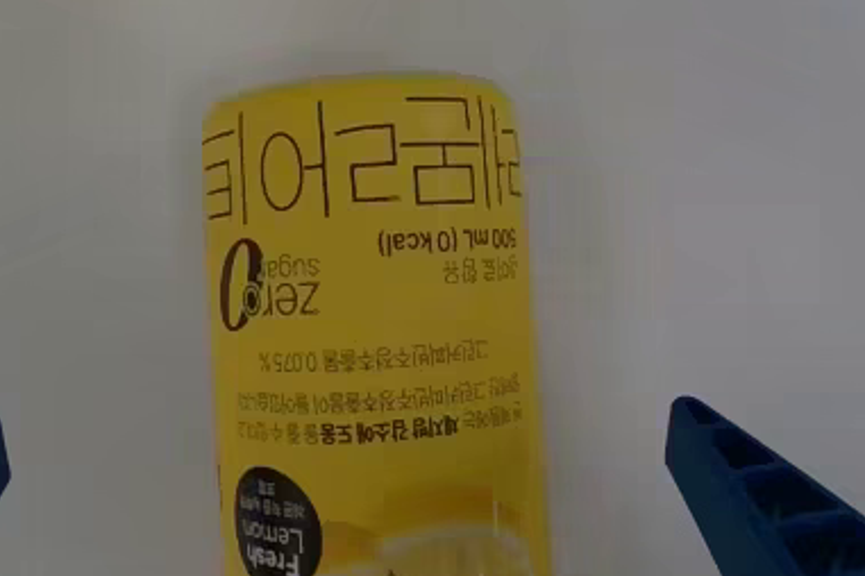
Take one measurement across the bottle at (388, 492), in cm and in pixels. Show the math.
Real size ~ 5.9 cm
Opposite edges: (221, 503), (543, 483)
Size in pixels = sqrt((543 - 221)**2 + (503 - 483)**2) = 323 px
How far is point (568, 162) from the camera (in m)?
0.209
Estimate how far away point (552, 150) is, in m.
0.210
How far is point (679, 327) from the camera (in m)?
0.202
